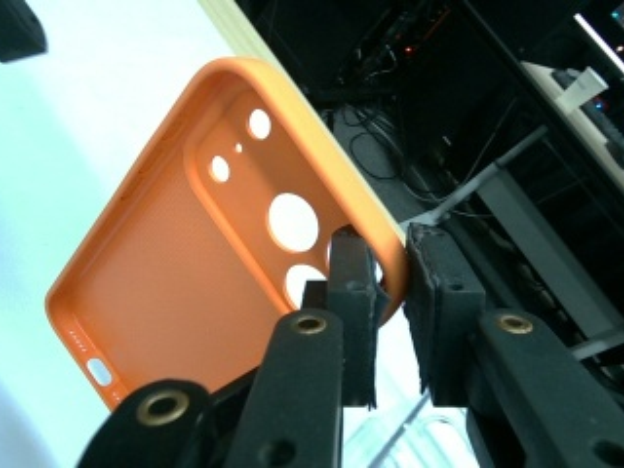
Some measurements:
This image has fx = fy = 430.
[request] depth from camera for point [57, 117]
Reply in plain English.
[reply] I'd say 317 millimeters.
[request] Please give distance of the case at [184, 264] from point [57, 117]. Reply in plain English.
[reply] That's roughly 241 millimeters.
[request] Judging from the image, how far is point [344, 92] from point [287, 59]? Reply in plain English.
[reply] 270 millimeters or so.
